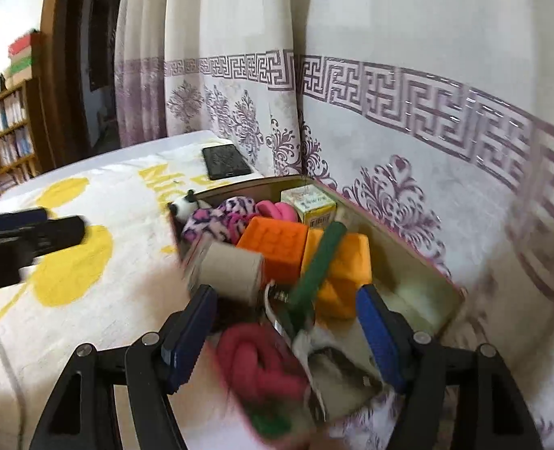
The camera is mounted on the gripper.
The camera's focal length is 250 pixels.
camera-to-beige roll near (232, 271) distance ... 16.1 cm
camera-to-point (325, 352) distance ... 15.9 cm
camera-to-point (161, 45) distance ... 58.5 cm
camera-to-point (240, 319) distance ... 17.5 cm
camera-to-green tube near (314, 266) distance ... 17.2 cm
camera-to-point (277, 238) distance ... 21.0 cm
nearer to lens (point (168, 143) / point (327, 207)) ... point (327, 207)
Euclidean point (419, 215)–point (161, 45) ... 86.3 cm
